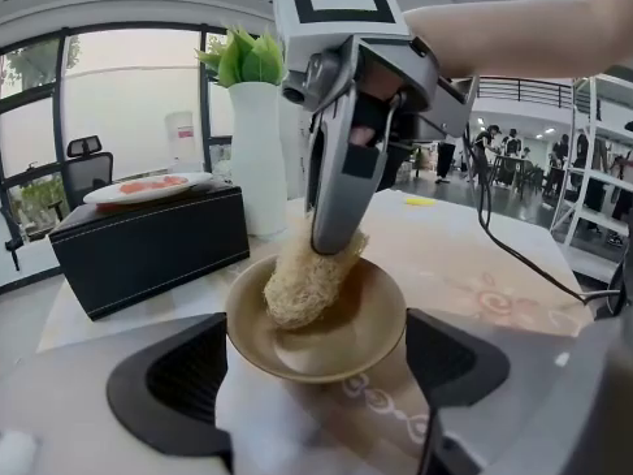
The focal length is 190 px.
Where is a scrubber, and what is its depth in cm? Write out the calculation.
Location: (297, 279)
Endpoints: (277, 260), (340, 290)
Size in the image = √((340 − 277)² + (290 − 260)²) = 70 px
Real size ≈ 5.4 cm
Depth = focal length × real size ÷ size in the image = 190 × 5.4 ÷ 70 = 14.7 cm
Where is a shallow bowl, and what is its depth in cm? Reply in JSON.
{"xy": [350, 337], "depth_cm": 13.5}
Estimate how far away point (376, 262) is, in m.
0.246
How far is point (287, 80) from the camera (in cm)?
13.3
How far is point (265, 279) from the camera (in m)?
0.154
